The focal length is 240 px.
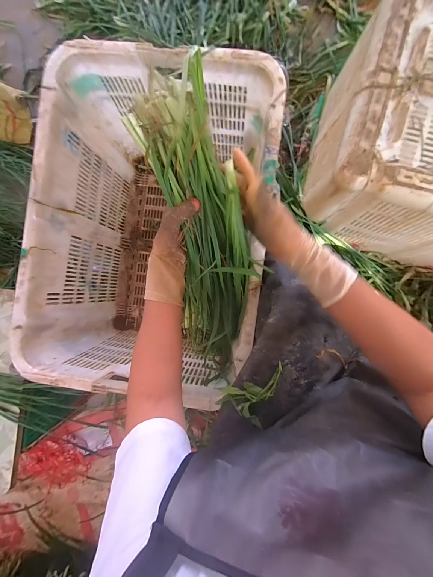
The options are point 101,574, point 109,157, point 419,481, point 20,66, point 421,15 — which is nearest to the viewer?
point 101,574

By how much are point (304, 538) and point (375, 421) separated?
19.0 centimetres

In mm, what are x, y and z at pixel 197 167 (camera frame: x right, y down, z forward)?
(-24, -157, 317)

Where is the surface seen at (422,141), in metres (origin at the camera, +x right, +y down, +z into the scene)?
(0.375, -0.268, 0.445)

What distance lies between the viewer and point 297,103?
801mm

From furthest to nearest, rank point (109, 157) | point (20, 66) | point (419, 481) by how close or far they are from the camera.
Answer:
point (20, 66)
point (109, 157)
point (419, 481)

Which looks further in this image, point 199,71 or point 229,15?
point 229,15

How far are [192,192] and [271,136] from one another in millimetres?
237

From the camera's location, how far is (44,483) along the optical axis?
2.773ft

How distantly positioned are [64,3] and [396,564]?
5.002ft

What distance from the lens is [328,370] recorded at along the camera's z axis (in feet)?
1.482

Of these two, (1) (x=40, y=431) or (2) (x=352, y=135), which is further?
(1) (x=40, y=431)

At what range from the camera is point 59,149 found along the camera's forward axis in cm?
51.8

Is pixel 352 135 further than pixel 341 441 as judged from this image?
Yes

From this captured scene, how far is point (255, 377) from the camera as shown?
0.400 metres

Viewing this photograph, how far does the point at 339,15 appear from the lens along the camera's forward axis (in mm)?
793

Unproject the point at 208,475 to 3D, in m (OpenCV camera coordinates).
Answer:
(-0.008, 0.169, 0.221)

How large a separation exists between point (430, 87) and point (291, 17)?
0.655 meters

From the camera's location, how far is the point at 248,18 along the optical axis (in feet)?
2.501

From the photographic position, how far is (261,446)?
25.0 cm

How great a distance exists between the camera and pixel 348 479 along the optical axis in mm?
229

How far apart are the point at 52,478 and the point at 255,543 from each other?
1.002 meters

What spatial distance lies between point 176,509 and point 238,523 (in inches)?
1.96
